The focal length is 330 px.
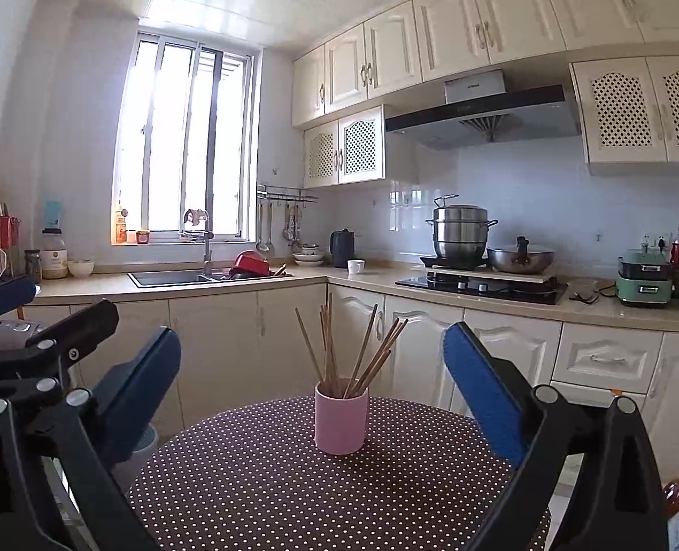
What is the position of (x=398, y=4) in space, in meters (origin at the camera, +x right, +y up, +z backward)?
(0.366, 1.456, -1.333)

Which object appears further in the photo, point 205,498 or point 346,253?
point 346,253

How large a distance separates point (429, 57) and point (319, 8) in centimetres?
73.0

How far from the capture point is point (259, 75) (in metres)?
1.906

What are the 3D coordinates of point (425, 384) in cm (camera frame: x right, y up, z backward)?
(37.6, -47.8, -135.8)

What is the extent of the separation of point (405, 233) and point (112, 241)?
5.652 ft

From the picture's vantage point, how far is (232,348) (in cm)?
148.3

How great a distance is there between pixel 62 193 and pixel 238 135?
1.219 metres

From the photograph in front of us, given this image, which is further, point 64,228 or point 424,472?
point 64,228

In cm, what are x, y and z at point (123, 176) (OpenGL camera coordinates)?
(-119.4, 52.2, -149.2)

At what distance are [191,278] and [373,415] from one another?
122.4 centimetres

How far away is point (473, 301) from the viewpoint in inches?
46.14

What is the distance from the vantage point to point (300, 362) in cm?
178.8

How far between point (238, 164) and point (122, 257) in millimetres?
989

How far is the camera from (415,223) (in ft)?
6.467

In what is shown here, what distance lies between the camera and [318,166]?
2141 mm

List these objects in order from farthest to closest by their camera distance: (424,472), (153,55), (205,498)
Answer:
(153,55)
(424,472)
(205,498)

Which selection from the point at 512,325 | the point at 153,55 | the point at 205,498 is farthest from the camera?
the point at 153,55

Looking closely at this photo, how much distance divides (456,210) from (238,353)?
3.935 feet

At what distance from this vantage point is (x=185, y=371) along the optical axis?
1.323 m

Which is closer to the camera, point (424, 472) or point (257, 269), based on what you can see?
point (424, 472)

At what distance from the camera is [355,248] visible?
2.328 m

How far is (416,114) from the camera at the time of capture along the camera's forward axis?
4.320ft
